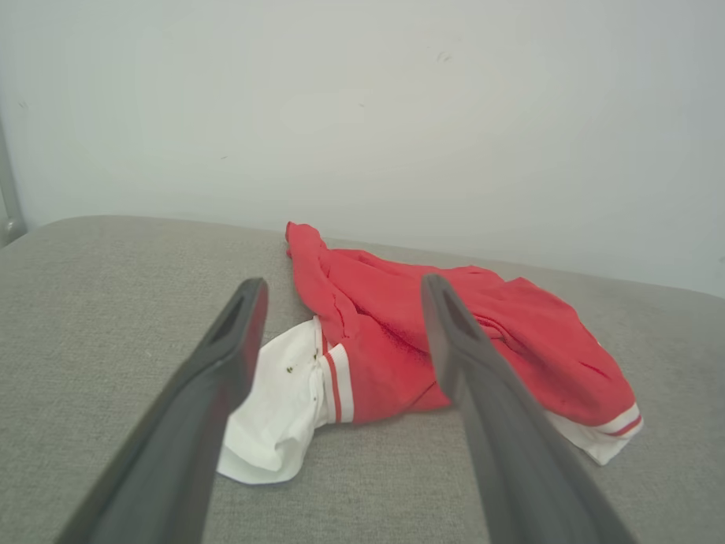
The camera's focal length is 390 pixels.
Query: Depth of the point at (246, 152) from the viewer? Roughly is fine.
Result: 617 mm
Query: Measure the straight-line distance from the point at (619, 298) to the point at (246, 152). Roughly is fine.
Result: 582 mm
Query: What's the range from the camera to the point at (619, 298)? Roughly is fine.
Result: 493 mm
